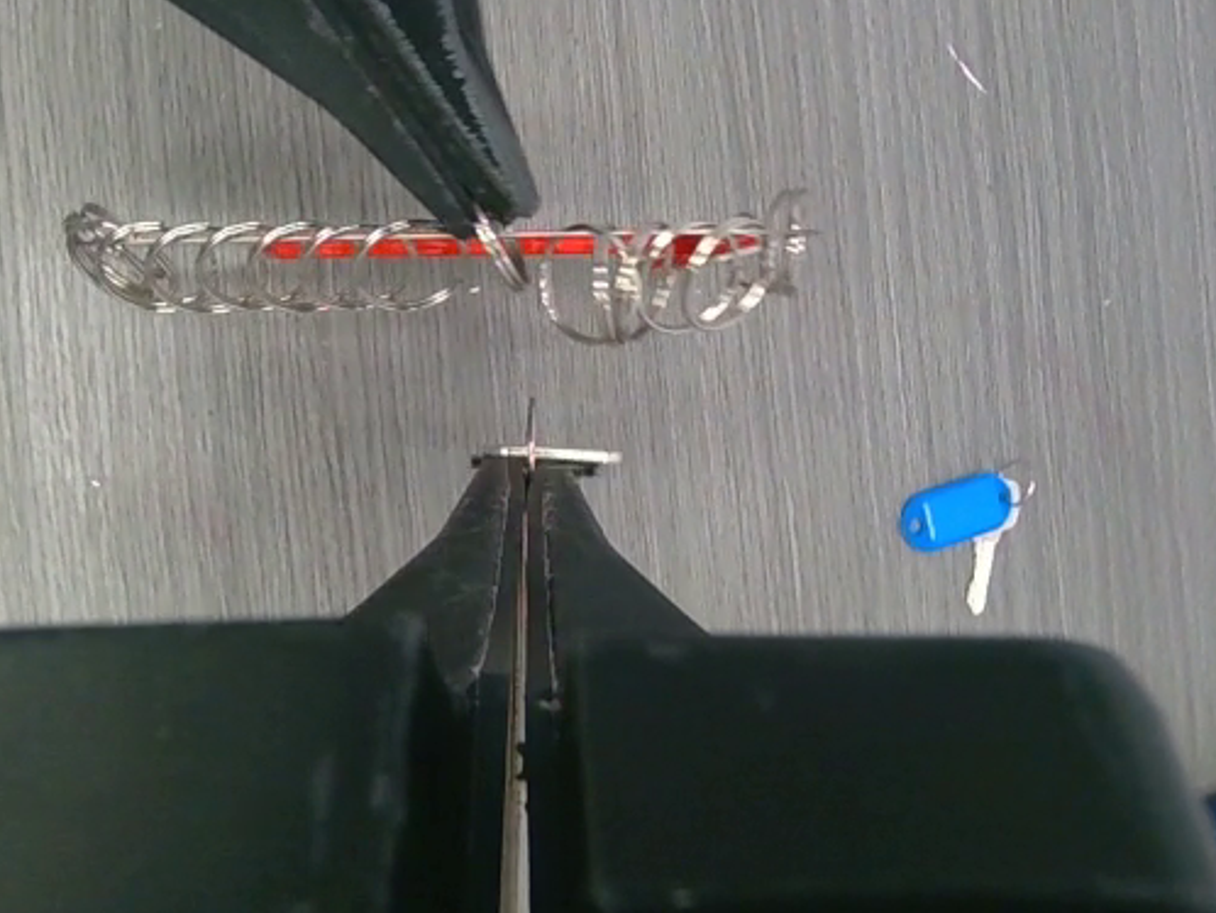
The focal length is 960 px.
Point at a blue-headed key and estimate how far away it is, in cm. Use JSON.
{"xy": [960, 511], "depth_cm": 35.4}
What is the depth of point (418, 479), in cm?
29.7
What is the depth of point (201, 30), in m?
0.279
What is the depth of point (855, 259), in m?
0.347
